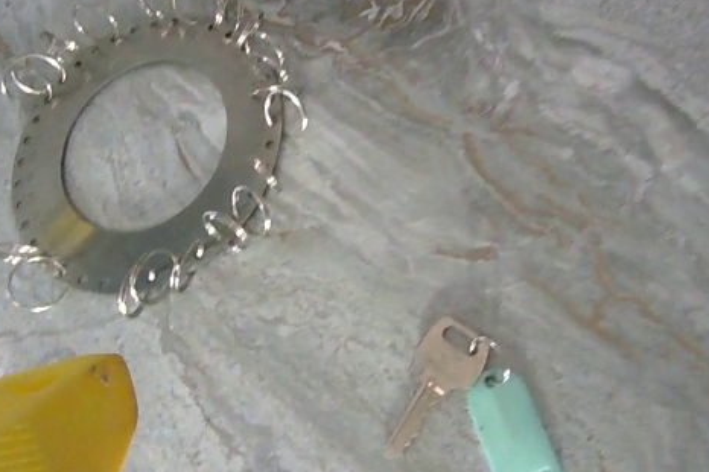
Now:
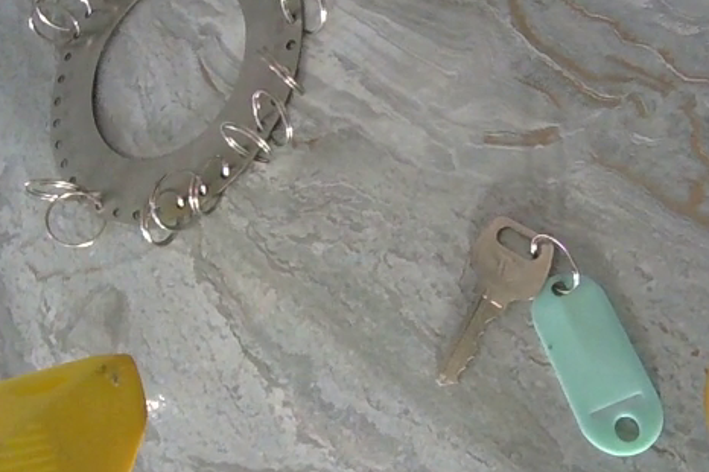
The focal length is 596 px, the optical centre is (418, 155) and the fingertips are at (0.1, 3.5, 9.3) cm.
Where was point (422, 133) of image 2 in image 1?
[383, 238]
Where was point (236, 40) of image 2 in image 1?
[216, 131]
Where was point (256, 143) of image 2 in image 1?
[233, 231]
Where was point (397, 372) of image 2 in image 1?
[351, 444]
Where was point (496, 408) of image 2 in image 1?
out of view
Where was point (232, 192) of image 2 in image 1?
[203, 272]
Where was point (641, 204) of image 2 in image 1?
[556, 317]
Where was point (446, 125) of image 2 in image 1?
[405, 235]
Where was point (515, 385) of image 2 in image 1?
[450, 459]
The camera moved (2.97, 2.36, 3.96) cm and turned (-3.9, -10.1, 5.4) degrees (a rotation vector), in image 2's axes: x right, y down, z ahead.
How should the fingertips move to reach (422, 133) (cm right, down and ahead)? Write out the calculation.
In image 1: (383, 238)
Lens distortion: small
Corrected for the turn = (383, 238) rotated by (3.9, 10.1, -5.4) degrees = (494, 195)
Parallax in x = 494 - 422 = 72 px
Pixels from centre = 494 - 418 = 76 px
Depth = (focal length × move right - pixels from centre × move ahead) / parallax = (596 × 2.97 - 76 × 3.96) / 72 = (1770.12 - 300.96) / 72 = 1469.16 / 72 = 20.4 cm
Right of the camera = (x - centre x) × depth / focal length = (422 - 418) × 20.4 / 596 = 0.1 cm
Down from the camera = (y - centre y) × depth / focal length = (133 - 155) × 20.4 / 596 = -0.8 cm
Offset = (right, down, depth) - fingertips = (0.1, -0.8, 20.4) - (0.1, 3.5, 9.3) = (0.0, -4.3, 11.1) cm
Would closing now pinch that exact spot? no
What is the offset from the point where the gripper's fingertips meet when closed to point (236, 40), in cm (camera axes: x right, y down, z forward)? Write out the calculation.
In image 1: (216, 131)
Lens distortion: small
Corrected for the turn = (216, 131) rotated by (3.9, 10.1, -5.4) degrees = (324, 106)
Parallax in x = 324 - 236 = 88 px
Pixels from centre = 324 - 418 = -94 px
Depth = (focal length × move right - pixels from centre × move ahead) / parallax = (596 × 2.97 - (-94) × 3.96) / 88 = (1770.12 - (-372.24)) / 88 = 2142.36 / 88 = 24.3 cm
Right of the camera = (x - centre x) × depth / focal length = (236 - 418) × 24.3 / 596 = -7.4 cm
Down from the camera = (y - centre y) × depth / focal length = (40 - 155) × 24.3 / 596 = -4.7 cm
Offset = (right, down, depth) - fingertips = (-7.4, -4.7, 24.3) - (0.1, 3.5, 9.3) = (-7.5, -8.2, 15.0) cm
Would closing now pinch that exact spot? no
